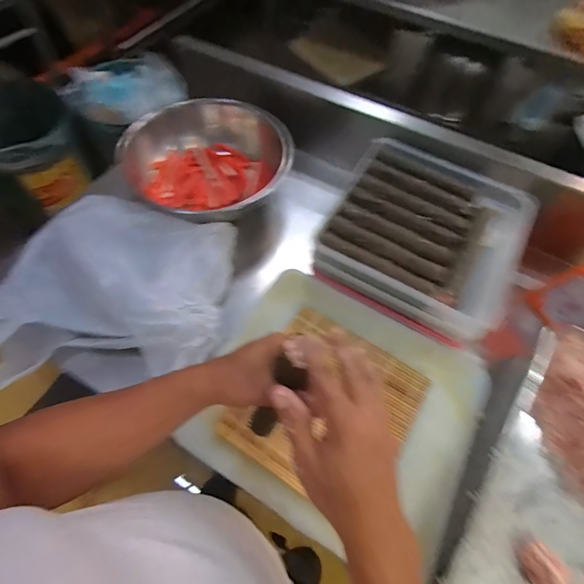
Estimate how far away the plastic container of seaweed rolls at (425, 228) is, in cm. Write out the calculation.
Opposite edges: (318, 232), (506, 308)
True span ≈ 36.2 cm
Span in pixels = √((506 − 318)² + (308 − 232)²) = 203 px
Focal length ≈ 350 px
Depth = focal length × true span / span in pixels = 350 × 36.2 / 203 = 62.4 cm
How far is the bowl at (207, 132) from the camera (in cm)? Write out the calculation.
Opposite edges: (115, 155), (294, 155)
True span ≈ 35.7 cm
Span in pixels = 294 − 115 = 179 px
Depth = focal length × true span / span in pixels = 350 × 35.7 / 179 = 69.8 cm
